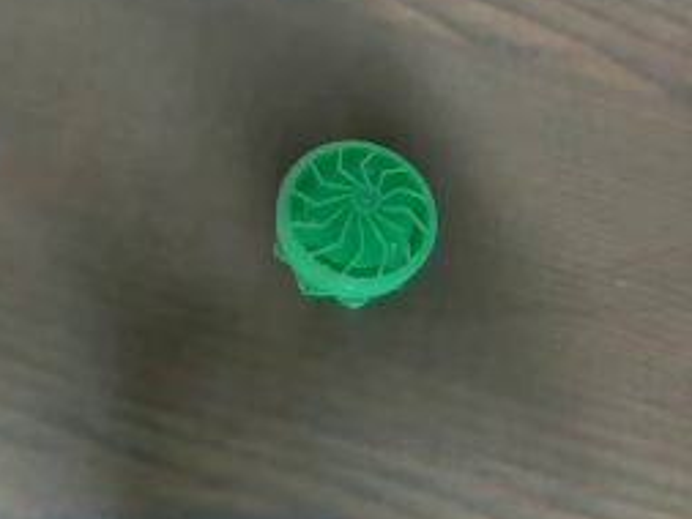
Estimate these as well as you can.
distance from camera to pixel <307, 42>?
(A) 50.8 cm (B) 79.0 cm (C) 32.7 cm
C
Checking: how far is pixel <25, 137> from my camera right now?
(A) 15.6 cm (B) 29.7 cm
B
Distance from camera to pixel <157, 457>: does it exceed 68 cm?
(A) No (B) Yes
A
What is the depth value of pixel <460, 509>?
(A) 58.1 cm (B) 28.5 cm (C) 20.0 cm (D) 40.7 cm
B
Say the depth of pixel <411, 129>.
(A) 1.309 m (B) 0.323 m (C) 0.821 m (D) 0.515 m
B
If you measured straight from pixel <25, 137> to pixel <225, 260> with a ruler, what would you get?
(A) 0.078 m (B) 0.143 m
A
